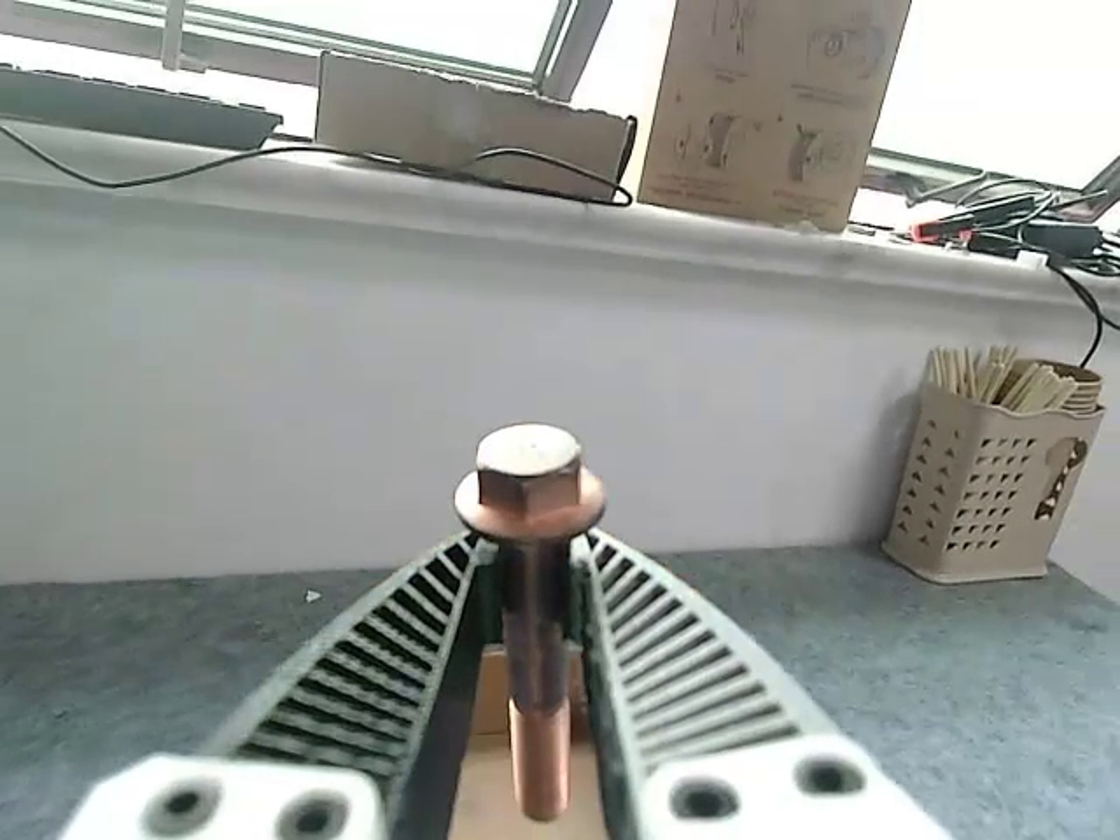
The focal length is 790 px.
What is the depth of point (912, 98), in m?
1.082
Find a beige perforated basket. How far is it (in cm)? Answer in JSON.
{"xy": [989, 480], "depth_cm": 65.2}
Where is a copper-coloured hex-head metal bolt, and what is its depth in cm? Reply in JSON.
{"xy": [531, 497], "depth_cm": 11.1}
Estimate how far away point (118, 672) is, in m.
0.423
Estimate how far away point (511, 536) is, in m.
0.112
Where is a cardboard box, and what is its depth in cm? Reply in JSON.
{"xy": [772, 91], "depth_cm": 57.6}
